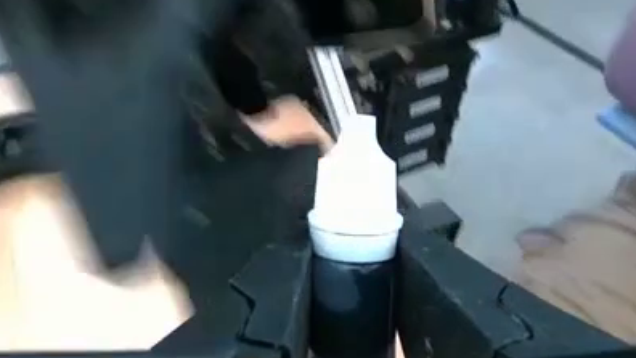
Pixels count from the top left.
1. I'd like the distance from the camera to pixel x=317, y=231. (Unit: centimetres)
9.5 centimetres.
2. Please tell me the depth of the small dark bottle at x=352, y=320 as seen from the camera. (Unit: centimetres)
9.5 centimetres.
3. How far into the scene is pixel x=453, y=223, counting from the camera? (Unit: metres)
Approximately 0.406 metres.
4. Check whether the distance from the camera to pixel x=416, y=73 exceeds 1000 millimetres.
no
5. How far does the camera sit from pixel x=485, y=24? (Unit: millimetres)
Maybe 576 millimetres.
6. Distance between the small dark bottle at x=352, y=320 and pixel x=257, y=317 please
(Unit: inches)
The distance is about 1.3 inches.
